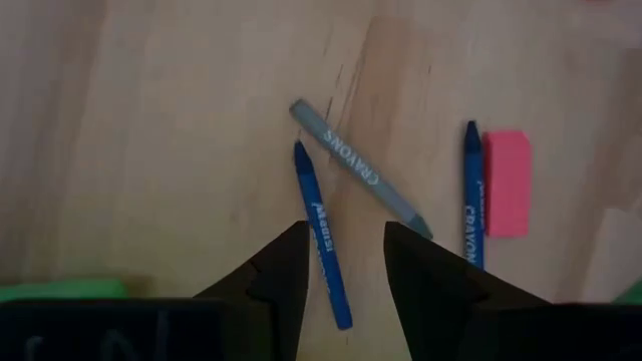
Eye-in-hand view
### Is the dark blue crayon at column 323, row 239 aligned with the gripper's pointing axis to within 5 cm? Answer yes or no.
Yes

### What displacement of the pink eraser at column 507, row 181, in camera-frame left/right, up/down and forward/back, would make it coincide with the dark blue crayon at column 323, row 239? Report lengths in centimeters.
Left: 8.7 cm / down: 2.6 cm / back: 0.8 cm

